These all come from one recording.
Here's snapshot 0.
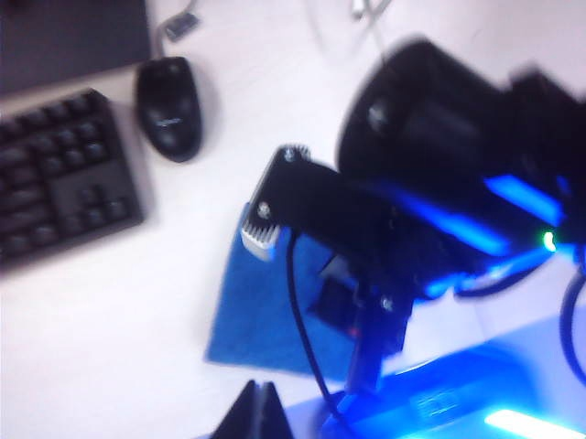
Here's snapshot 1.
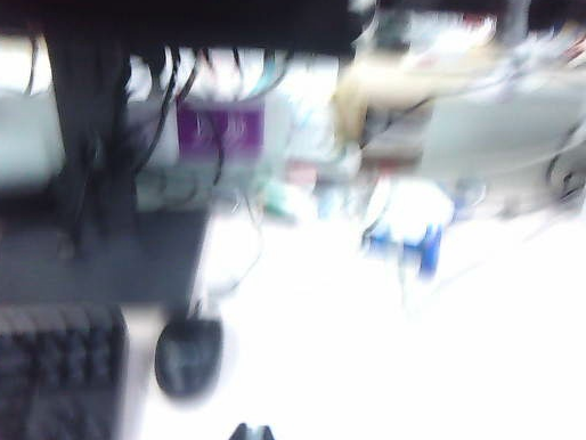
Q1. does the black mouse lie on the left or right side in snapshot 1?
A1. left

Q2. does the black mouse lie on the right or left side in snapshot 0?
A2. left

